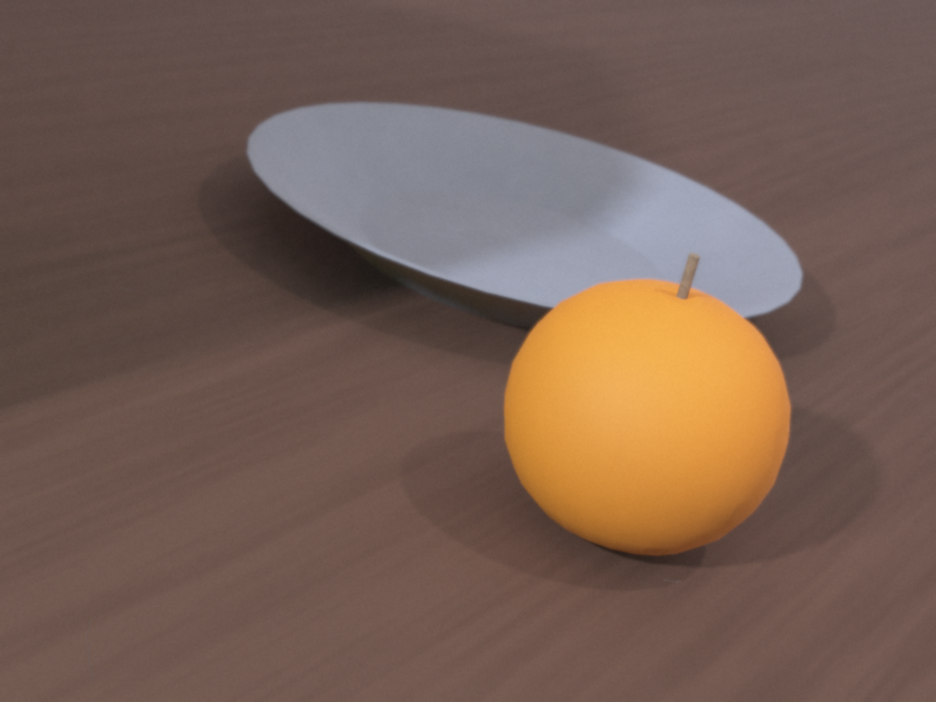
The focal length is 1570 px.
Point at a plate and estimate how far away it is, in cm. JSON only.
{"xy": [511, 210], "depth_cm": 55.9}
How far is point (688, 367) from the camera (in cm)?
33.0
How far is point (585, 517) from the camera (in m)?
0.341
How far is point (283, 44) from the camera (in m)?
0.715
